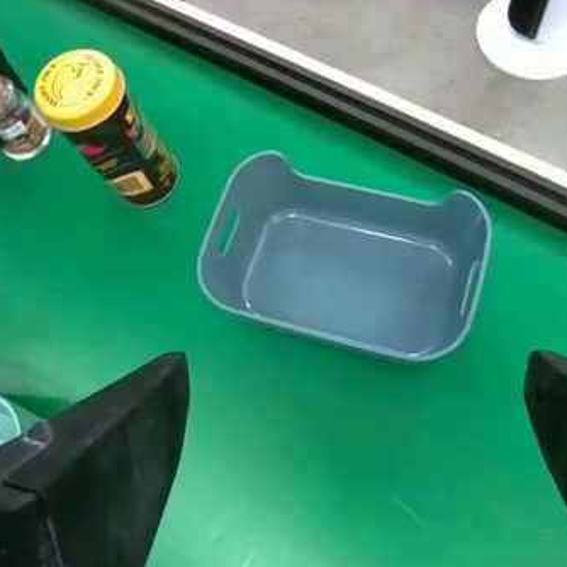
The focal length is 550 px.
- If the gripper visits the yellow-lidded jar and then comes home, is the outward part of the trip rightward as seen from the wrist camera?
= no
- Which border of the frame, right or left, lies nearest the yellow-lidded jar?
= left
